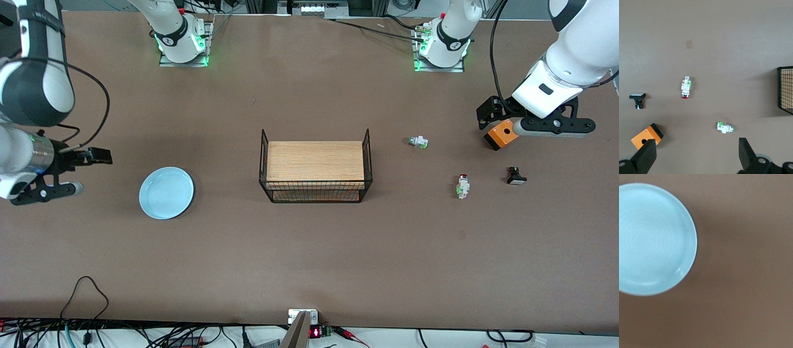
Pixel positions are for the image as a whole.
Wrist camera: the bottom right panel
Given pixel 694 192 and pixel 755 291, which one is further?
pixel 755 291

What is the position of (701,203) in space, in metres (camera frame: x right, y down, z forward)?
(-0.008, -0.091, 0.418)

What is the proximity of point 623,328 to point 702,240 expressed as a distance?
0.229 metres

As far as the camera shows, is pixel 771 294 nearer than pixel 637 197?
No

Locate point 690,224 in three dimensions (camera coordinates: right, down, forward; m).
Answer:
(-0.026, -0.059, 0.416)

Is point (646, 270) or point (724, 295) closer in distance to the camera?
point (646, 270)

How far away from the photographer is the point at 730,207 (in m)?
0.423

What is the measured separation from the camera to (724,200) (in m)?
0.419

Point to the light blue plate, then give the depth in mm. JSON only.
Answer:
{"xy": [640, 239], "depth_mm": 424}

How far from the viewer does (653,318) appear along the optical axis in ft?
1.554

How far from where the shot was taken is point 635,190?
1.298ft

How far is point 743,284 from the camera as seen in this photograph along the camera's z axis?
46.8cm

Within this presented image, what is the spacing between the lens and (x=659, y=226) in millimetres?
420

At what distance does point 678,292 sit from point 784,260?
0.195 meters

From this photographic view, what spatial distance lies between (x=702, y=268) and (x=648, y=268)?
0.094 metres

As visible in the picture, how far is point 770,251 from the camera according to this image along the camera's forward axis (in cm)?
45.2

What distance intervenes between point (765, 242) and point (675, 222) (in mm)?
156

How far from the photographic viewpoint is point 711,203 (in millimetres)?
419
